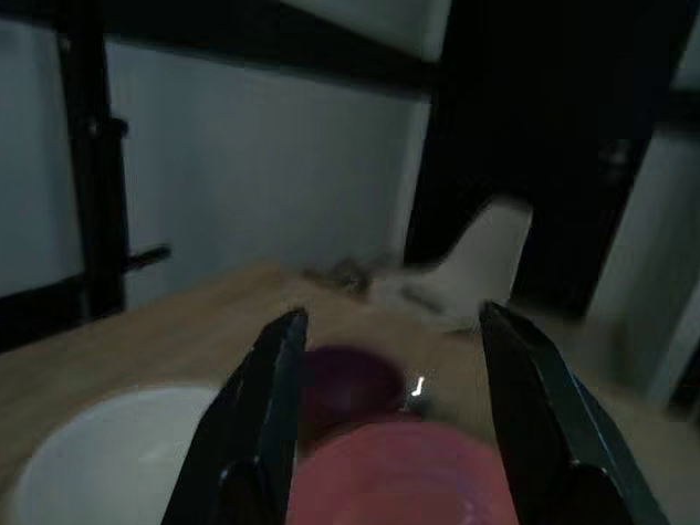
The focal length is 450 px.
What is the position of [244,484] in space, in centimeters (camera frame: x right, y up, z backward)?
(-1.5, -3.3, -6.6)

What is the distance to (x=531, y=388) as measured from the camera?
7.7cm

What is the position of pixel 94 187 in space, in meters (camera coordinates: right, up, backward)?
(-0.448, 0.132, -0.788)

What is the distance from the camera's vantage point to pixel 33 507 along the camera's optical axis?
0.27 meters

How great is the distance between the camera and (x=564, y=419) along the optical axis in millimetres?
69

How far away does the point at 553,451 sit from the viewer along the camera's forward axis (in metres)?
0.07

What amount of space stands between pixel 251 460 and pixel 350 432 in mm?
260

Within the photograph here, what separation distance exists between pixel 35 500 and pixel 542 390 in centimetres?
32.3

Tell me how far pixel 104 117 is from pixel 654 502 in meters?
0.85

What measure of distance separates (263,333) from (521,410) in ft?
0.17

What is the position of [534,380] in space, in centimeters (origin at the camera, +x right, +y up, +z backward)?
(3.2, -2.0, -7.7)

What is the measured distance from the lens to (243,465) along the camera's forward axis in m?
0.07

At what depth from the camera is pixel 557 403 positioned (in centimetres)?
7.2

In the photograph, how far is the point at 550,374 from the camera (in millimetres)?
77

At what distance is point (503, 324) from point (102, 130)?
0.82m

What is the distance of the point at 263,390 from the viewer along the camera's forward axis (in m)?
0.08

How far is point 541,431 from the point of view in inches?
2.85

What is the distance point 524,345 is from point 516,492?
0.084ft
